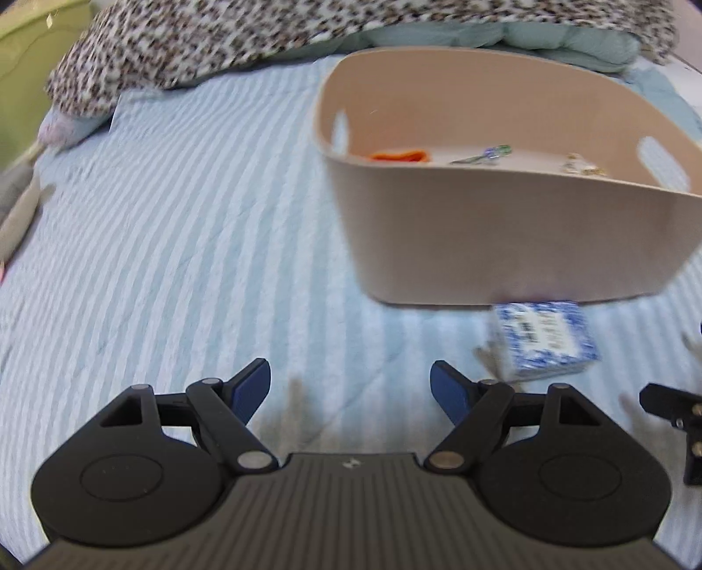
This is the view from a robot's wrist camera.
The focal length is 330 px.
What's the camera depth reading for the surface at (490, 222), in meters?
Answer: ~0.131 m
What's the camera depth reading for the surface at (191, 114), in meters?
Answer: ~0.447 m
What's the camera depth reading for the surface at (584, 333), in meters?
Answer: ~0.161 m
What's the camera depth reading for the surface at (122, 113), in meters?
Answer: ~0.488 m
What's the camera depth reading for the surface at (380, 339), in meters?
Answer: ~0.199 m
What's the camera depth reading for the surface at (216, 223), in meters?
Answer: ~0.270 m
